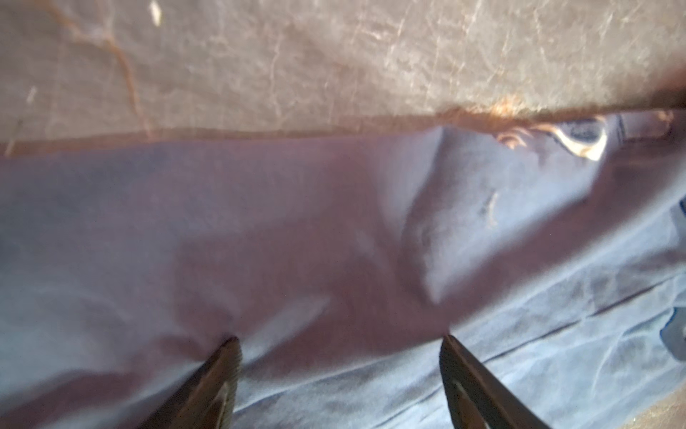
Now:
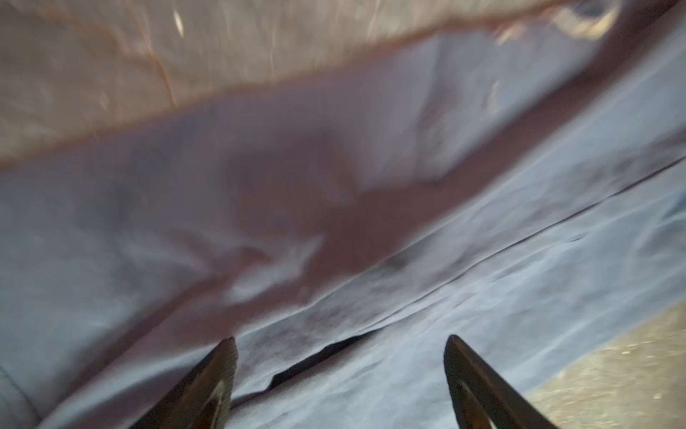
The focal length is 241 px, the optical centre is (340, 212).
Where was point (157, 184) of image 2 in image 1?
[98, 211]
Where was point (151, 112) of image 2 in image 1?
[102, 117]
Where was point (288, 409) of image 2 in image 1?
out of view
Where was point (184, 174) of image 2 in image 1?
[139, 201]
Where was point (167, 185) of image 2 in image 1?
[111, 213]
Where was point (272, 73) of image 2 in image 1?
[269, 90]
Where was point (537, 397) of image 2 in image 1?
out of view
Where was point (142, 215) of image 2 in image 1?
[68, 251]
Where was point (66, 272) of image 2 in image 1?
out of view
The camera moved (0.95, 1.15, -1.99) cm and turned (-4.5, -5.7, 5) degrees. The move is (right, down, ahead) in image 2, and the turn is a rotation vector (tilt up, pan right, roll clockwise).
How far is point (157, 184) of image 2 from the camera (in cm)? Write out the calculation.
Same point in image 1: (98, 211)
Lens distortion: small
With the camera's turn undone = (98, 211) rotated by (4.5, 5.7, -5) degrees = (142, 211)
Shift in y = 211 - 184 = 27 px
Pixels from centre = 211 - 212 = -1 px
Depth = (focal length × move down - pixels from centre × move ahead) / shift = (241 × 1.15 - (-1) × (-1.99)) / 27 = (277.15 - 1.99) / 27 = 275.16 / 27 = 10.2 cm
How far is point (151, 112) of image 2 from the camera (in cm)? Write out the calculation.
Same point in image 1: (102, 117)
Lens distortion: small
With the camera's turn undone = (102, 117) rotated by (4.5, 5.7, -5) degrees = (132, 123)
Shift in x = 132 - 151 = -19 px
Pixels from centre = 132 - 340 = -208 px
Depth = (focal length × move right - pixels from centre × move ahead) / shift = (241 × 0.95 - (-208) × (-1.99)) / (-19) = (228.95 - 413.92) / (-19) = -184.97 / (-19) = 9.7 cm
